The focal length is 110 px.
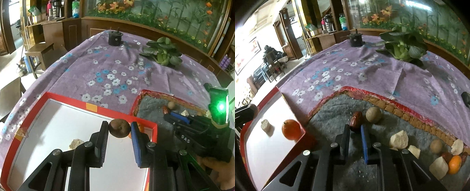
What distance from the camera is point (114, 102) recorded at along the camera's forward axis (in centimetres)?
25.5

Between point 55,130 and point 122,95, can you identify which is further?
point 122,95

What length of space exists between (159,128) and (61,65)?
1.126 feet

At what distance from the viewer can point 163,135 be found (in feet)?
0.676

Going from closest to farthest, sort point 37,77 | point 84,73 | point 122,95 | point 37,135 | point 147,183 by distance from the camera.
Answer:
point 147,183
point 37,135
point 122,95
point 84,73
point 37,77

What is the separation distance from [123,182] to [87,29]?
1.508 metres

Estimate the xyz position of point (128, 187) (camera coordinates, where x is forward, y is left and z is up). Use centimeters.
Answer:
(12.6, -1.7, -15.2)

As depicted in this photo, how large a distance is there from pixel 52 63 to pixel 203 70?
4.446ft

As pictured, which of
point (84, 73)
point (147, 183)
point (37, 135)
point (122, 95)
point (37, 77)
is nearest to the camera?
point (147, 183)

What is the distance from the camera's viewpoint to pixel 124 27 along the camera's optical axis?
1072 mm

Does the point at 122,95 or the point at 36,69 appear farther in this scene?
the point at 36,69

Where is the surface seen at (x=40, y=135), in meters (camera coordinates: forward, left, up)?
(0.161, 0.158, -0.080)

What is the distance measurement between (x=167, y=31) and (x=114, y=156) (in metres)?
1.375

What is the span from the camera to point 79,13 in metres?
0.989

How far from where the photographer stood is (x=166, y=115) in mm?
224

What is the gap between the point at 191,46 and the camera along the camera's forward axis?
3.280 ft

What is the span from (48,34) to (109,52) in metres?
1.380

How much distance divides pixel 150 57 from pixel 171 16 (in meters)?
1.048

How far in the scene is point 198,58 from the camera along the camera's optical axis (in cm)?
107.9

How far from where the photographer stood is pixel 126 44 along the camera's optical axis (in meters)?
0.474

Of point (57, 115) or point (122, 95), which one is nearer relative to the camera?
point (57, 115)

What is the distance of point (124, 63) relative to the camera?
369 millimetres

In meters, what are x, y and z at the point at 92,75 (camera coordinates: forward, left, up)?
(0.307, 0.077, 0.062)
